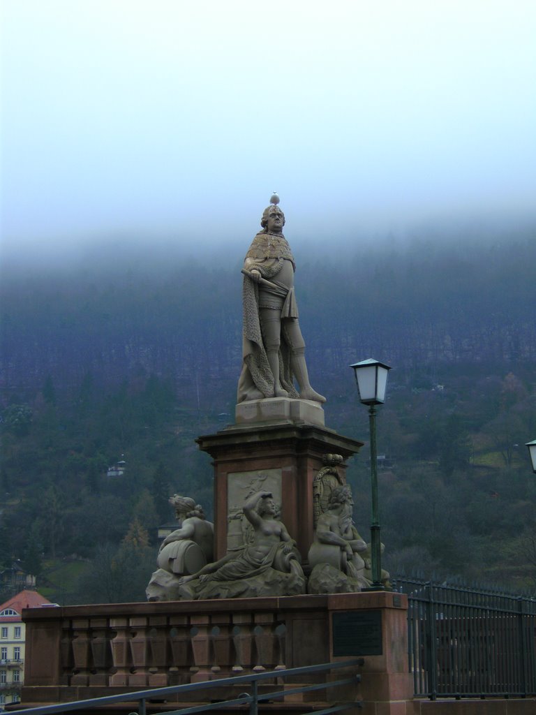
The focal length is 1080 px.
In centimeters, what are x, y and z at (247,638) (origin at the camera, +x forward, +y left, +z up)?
(1273, 24, -332)

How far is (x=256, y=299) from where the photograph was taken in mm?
16891

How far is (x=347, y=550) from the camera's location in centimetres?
1485

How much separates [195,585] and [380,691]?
4.17 m

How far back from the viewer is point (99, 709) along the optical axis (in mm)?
12719

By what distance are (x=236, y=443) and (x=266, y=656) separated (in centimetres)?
398

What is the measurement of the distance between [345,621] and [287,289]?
659cm

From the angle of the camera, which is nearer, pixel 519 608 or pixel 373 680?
pixel 373 680

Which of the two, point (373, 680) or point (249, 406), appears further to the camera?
point (249, 406)

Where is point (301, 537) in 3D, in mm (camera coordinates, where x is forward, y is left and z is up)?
(15117, -475, -2524)

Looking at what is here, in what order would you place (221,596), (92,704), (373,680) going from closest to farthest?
1. (92,704)
2. (373,680)
3. (221,596)

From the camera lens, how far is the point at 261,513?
49.7 ft

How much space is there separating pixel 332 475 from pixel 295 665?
4101 mm

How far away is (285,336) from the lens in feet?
56.3

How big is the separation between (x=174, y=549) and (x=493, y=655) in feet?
15.5

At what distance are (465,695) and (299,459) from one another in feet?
13.3

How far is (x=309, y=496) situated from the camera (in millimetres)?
15344

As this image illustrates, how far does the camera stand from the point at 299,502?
50.3 ft

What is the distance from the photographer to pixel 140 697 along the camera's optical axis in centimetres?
821

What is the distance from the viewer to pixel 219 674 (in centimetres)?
1266

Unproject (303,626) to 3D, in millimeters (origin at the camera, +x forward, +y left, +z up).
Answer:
(12328, -412, -3082)

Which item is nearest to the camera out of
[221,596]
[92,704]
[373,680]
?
[92,704]

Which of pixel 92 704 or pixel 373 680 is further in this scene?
pixel 373 680
